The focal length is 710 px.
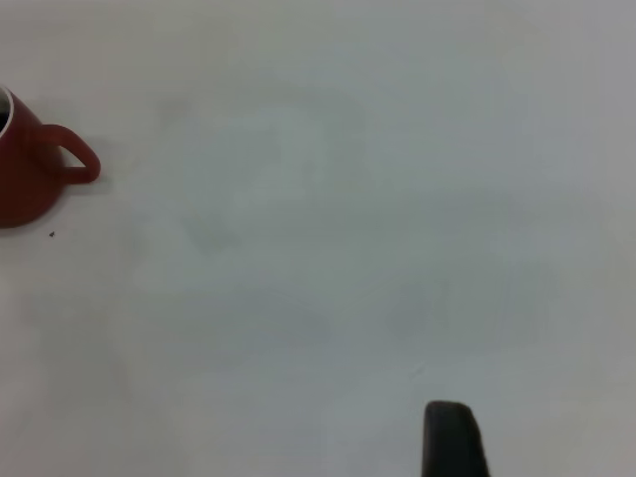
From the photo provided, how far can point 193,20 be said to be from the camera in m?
0.690

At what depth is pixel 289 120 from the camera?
618mm

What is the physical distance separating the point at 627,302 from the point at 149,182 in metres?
0.380

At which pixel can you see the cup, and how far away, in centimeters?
[0,185], 53.7 centimeters

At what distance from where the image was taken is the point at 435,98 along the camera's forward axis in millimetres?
620

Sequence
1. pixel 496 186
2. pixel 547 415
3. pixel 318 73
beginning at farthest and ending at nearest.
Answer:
pixel 318 73 → pixel 496 186 → pixel 547 415

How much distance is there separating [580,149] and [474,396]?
0.756 feet

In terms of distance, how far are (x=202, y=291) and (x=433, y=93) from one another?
0.263m

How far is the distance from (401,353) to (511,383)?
7.7cm

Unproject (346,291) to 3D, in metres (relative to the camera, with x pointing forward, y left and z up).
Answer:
(0.530, -0.021, -0.040)

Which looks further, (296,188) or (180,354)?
(296,188)

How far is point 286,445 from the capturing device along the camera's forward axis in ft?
1.556

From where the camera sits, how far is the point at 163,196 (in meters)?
0.587

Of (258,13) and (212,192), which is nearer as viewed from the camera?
(212,192)

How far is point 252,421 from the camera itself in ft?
1.592

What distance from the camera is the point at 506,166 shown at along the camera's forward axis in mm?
578

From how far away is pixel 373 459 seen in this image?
465 mm

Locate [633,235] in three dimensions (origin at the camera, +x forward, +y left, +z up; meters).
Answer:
(0.537, -0.236, 0.002)
